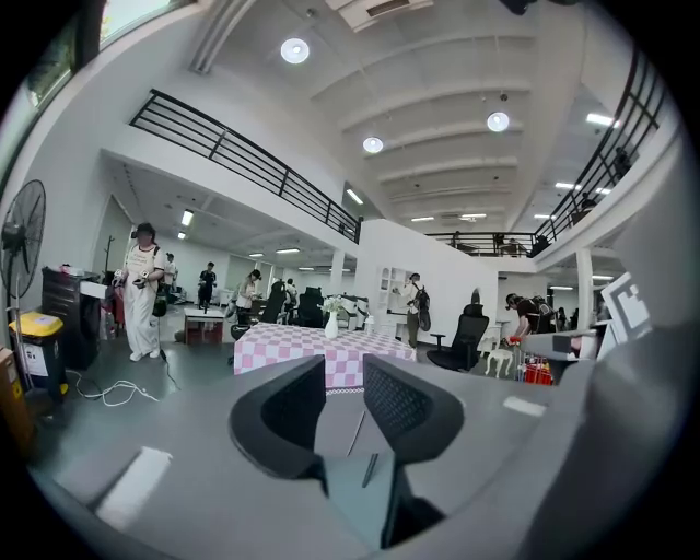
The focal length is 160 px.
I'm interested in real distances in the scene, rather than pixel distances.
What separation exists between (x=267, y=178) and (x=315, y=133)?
7.344 feet

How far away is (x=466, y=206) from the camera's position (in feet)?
17.938

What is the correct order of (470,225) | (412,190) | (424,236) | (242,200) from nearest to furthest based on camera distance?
(242,200), (424,236), (470,225), (412,190)

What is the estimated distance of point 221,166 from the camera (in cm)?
197.2

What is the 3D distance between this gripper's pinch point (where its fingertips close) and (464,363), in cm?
224.8

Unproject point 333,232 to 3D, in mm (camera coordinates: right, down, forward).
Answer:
(-317, -1197, 4315)

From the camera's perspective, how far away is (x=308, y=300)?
300.5 centimetres

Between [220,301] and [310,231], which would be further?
[220,301]

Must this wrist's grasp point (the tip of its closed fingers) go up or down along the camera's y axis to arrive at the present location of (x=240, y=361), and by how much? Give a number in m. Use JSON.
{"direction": "down", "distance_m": 0.430}

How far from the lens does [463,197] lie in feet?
17.753

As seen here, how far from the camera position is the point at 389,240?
460.2 centimetres

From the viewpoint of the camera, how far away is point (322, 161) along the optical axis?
403.2cm

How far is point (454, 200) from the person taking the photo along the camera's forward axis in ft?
18.614

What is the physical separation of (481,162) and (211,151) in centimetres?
718.2

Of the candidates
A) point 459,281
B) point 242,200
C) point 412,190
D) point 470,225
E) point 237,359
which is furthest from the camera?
point 412,190

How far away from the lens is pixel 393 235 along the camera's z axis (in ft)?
15.086

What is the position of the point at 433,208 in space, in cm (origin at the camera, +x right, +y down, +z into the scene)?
(373.0, -288.7, 612.8)

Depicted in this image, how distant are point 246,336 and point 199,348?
1.946m

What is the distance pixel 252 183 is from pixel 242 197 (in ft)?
1.113

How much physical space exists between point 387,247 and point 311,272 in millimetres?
3394

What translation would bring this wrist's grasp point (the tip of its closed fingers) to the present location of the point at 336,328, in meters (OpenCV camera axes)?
(-0.074, 0.350, 1.132)

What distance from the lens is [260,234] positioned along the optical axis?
4.334m

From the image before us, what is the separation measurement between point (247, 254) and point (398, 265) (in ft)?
17.892

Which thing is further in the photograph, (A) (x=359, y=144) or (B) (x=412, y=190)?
(B) (x=412, y=190)

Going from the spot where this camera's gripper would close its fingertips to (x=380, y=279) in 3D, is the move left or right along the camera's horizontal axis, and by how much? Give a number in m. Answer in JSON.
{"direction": "right", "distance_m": 0.864}

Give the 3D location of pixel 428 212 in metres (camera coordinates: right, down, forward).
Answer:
(3.498, -2.700, 6.216)
